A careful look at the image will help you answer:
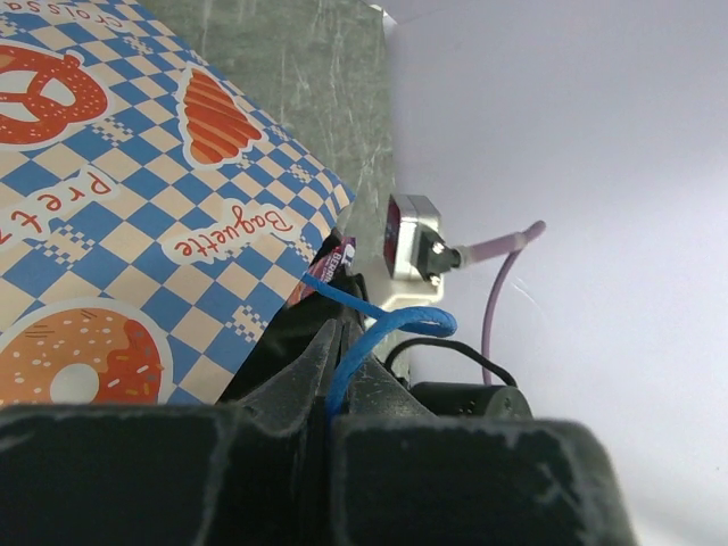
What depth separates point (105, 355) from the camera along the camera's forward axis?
0.413 ft

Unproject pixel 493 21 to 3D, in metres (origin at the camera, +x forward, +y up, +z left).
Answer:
(0.671, 0.388, -0.198)

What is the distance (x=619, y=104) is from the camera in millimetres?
602

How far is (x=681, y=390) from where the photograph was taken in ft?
2.083

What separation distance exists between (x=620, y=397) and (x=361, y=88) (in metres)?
0.624

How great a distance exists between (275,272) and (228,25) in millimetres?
419

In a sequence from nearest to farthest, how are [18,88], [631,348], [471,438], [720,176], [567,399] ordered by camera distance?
[471,438], [18,88], [720,176], [631,348], [567,399]

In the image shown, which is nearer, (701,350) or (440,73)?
(701,350)

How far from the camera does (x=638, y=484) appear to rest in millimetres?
701

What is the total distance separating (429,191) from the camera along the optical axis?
31.14 inches

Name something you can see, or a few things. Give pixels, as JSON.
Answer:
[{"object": "thin blue cord handle", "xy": [393, 322]}]

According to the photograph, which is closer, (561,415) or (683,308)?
(683,308)

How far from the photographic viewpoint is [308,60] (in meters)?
0.586

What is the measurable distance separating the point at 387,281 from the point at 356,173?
464 millimetres

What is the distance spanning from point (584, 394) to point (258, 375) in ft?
2.188

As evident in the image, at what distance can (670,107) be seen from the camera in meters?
0.570

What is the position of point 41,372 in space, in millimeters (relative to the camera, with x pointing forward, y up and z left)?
(120, -26, 87)

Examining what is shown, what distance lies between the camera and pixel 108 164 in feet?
0.506
